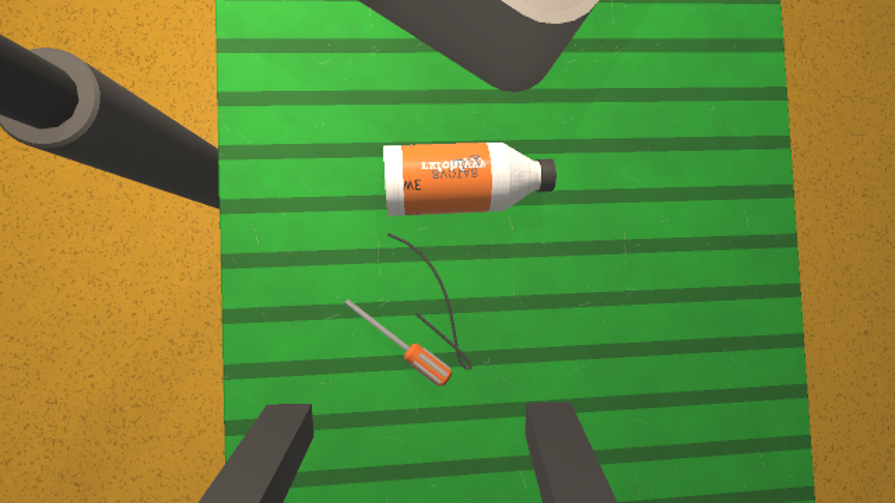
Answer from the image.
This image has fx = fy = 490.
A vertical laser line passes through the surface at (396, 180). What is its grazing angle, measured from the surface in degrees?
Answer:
79 degrees
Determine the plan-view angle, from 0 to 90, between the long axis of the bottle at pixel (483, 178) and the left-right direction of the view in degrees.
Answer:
3 degrees
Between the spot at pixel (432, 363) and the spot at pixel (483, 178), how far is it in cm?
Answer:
17.3 centimetres
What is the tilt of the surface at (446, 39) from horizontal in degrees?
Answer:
90 degrees
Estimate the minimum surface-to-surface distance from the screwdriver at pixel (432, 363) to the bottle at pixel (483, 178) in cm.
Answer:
8.5 centimetres
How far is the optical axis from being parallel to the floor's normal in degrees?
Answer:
5 degrees
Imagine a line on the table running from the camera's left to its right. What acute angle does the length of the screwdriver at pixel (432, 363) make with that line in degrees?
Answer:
38 degrees
